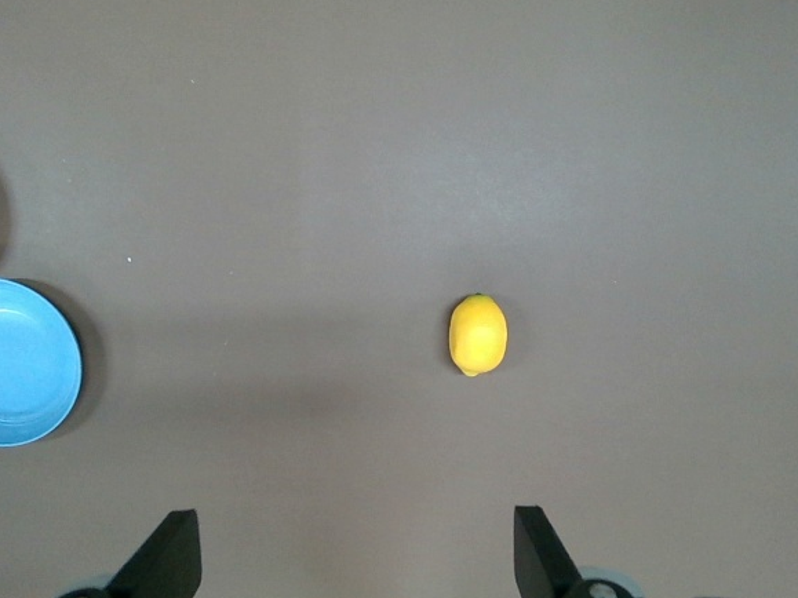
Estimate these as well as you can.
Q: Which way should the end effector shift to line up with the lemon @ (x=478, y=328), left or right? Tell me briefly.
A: My answer: right.
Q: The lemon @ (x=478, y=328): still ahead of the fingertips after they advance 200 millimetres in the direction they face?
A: yes
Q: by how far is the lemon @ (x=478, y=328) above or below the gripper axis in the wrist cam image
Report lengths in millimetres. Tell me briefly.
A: Just 7 millimetres up.
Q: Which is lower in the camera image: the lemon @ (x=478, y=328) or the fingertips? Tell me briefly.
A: In the camera image, the fingertips appear lower than the lemon @ (x=478, y=328).
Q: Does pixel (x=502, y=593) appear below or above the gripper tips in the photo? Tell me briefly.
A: In the photo, pixel (x=502, y=593) is below the gripper tips.
